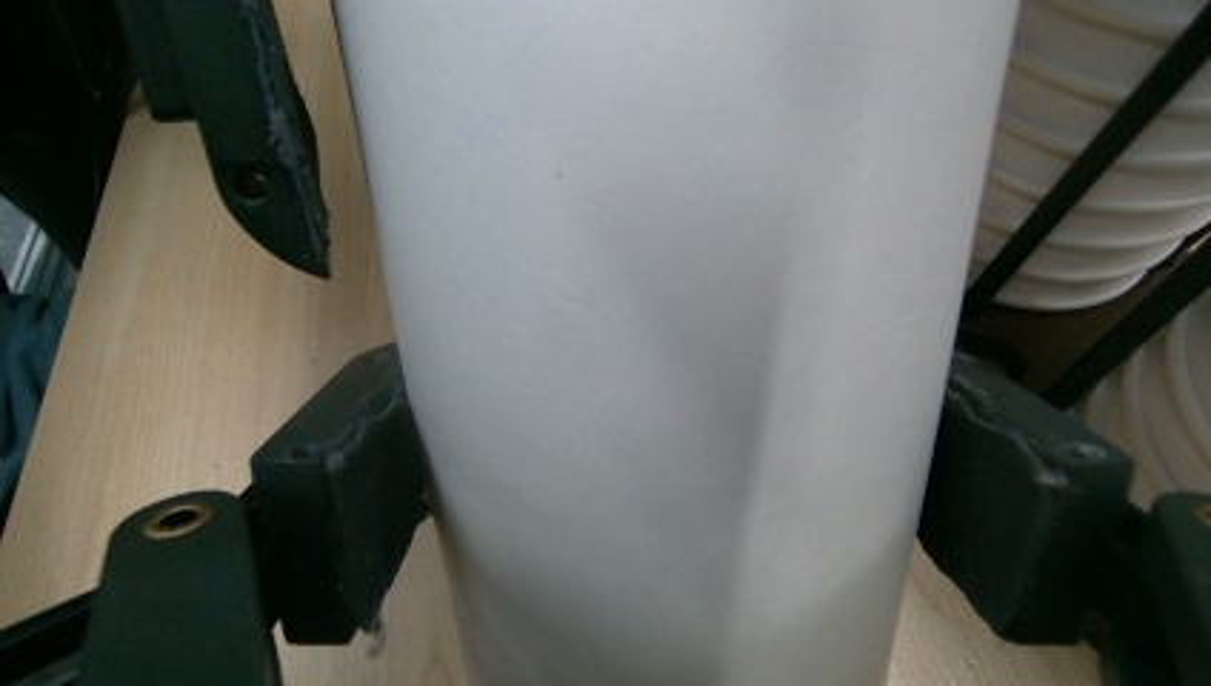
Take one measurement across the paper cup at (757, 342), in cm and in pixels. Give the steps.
Physical size ≈ 6.0 cm
Opposite edges: (398, 342), (952, 342)
Size in pixels = 952 - 398 = 554 px
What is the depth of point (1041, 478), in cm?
6.3
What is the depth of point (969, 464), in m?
0.073
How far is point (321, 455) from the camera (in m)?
0.063
